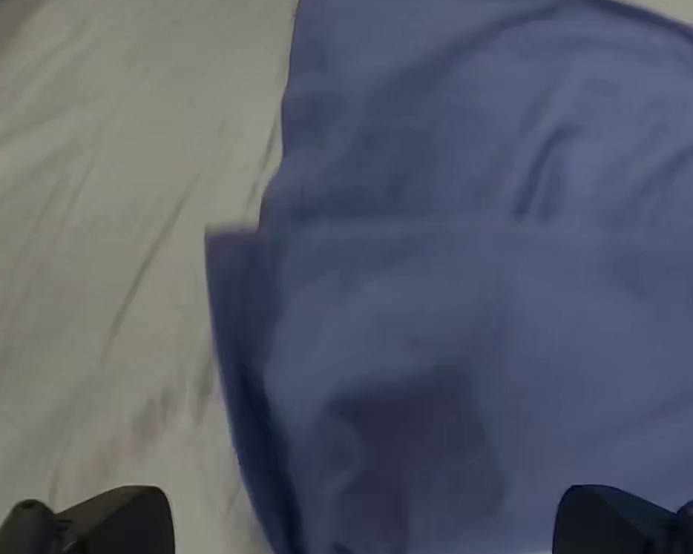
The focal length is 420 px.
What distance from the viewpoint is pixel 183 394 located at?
0.496 ft

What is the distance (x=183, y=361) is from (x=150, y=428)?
3.0 centimetres

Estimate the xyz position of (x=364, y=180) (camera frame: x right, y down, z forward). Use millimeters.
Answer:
(8, -44, 189)

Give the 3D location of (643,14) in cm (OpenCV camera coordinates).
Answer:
(26.4, -24.6, 27.3)

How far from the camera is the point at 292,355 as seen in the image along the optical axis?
6.09 inches

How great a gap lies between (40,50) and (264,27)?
233 millimetres

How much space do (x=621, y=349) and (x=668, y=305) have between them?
0.038m

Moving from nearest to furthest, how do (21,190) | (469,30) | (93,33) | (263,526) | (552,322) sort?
1. (263,526)
2. (552,322)
3. (21,190)
4. (469,30)
5. (93,33)

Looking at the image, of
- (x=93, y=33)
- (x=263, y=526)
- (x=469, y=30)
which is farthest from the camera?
(x=93, y=33)

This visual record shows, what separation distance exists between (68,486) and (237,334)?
0.099 metres

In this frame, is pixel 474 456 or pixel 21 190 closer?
pixel 474 456

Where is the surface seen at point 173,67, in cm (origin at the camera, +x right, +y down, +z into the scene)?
(-11.3, -13.8, 24.1)

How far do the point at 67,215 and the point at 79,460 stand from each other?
5.00 inches

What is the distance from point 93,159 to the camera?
0.210 meters

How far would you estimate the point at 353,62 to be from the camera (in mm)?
230

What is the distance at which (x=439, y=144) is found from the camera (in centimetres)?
19.7

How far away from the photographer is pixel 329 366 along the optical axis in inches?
6.01

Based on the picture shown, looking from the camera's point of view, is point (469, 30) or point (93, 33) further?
point (93, 33)

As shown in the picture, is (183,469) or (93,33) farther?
(93,33)

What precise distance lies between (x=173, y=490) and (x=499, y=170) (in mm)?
196

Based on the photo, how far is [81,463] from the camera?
13.9 centimetres

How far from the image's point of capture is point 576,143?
0.194 meters

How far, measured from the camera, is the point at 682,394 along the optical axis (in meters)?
0.141
